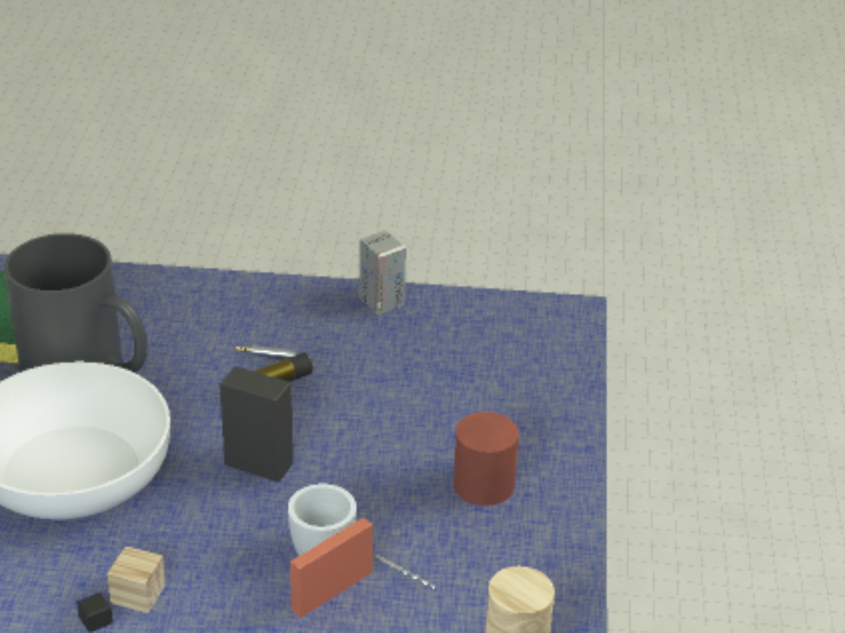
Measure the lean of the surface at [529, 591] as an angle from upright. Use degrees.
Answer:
90
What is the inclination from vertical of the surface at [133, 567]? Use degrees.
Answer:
89
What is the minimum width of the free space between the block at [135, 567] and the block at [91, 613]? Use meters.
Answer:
0.007
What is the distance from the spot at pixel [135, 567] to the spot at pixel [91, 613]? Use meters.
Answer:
0.043
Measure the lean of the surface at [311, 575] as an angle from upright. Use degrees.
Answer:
1
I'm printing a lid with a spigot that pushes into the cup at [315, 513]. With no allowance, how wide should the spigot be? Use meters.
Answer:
0.039
